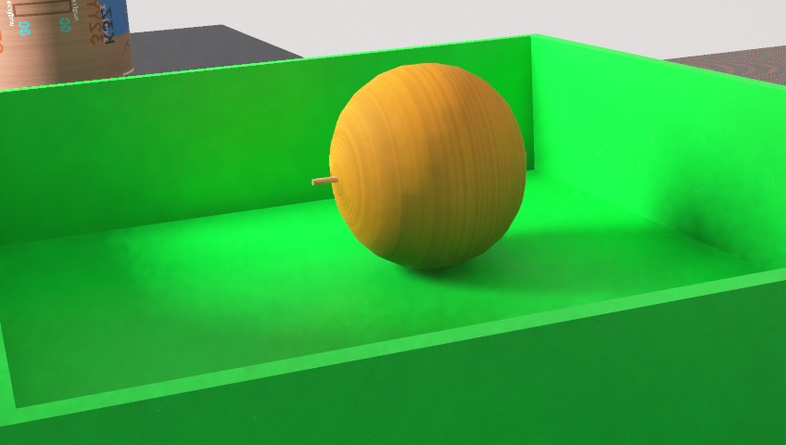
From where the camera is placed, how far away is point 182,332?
462mm

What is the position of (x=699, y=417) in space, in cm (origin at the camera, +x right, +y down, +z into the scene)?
(6.3, 4.0, 26.0)

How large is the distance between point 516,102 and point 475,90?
181 millimetres

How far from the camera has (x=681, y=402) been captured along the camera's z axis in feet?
0.845

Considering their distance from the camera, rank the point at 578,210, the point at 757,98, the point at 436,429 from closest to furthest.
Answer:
the point at 436,429 < the point at 757,98 < the point at 578,210

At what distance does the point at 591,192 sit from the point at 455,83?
15.8 cm

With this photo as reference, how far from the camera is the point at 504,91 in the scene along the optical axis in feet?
2.172

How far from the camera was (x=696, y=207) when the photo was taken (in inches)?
20.99

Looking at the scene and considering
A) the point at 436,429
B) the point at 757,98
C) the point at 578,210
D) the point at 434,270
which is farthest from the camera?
the point at 578,210

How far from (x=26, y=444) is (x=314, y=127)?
1.403 ft

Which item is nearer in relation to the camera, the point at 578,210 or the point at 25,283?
the point at 25,283

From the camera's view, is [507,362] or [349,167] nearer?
[507,362]

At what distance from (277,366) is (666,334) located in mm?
80

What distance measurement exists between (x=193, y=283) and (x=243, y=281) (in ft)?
0.069

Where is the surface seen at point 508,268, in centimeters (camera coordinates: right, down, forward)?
(4.7, 1.9, 51.4)

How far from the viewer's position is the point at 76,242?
59.0 cm

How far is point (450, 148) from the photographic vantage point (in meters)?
0.473

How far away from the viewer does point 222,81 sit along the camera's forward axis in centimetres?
61.0

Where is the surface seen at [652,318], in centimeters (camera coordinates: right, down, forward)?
(5.2, 1.9, 25.0)

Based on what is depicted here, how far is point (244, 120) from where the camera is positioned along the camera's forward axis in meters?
0.618

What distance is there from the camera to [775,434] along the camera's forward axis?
268 millimetres

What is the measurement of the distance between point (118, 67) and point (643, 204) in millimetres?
291

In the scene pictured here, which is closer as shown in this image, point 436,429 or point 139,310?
point 436,429
